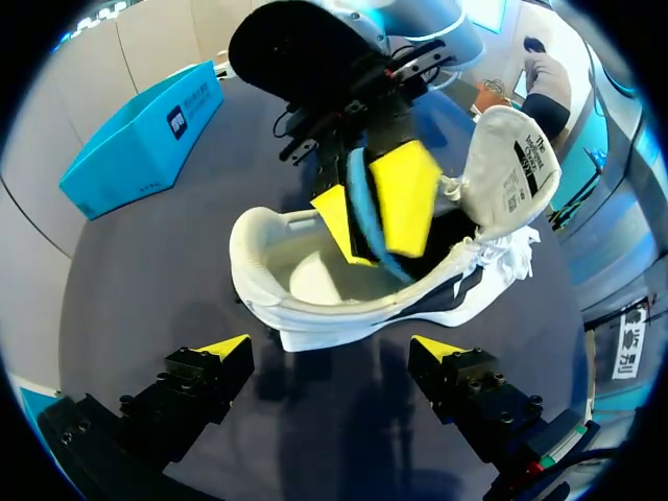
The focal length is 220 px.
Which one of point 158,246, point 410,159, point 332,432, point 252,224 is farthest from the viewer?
point 158,246

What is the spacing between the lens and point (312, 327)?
119mm

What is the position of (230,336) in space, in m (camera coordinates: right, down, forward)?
(-0.096, 0.076, 0.182)

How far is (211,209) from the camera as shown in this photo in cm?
25.4

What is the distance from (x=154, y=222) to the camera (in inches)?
9.79

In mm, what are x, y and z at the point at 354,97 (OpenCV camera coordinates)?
(12, -89, 101)

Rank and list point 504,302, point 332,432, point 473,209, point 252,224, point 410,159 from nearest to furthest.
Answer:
point 410,159, point 252,224, point 473,209, point 332,432, point 504,302

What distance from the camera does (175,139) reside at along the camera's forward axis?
0.886 feet

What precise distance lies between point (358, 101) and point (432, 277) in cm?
10.3

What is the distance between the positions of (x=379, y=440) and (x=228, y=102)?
27.91 inches

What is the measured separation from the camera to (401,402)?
0.510 feet

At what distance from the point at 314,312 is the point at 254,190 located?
0.706 feet

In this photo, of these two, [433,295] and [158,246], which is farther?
[158,246]

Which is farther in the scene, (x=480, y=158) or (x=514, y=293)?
(x=514, y=293)

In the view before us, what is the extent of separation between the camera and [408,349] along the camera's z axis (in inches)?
7.01

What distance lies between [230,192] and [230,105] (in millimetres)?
348

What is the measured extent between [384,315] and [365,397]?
3.94 inches

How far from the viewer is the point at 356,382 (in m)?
0.166

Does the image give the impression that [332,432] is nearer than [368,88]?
No

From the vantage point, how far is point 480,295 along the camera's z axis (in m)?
0.159

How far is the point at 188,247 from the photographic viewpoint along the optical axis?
0.228 meters

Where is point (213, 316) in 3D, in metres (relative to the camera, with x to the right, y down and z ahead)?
(-0.118, 0.061, 0.191)

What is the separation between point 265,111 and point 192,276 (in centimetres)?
37.2
